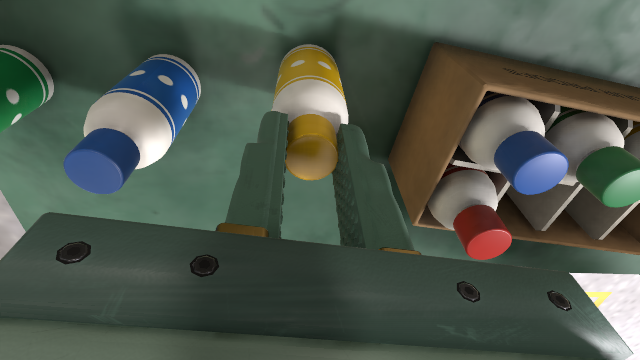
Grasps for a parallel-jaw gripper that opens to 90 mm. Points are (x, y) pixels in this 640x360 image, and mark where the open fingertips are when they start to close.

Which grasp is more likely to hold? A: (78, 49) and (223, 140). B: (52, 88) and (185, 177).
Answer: B

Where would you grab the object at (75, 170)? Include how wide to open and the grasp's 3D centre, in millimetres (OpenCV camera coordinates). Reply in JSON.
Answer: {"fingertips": [[58, 61], [185, 188]], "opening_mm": 77, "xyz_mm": [-91, -22, 161]}

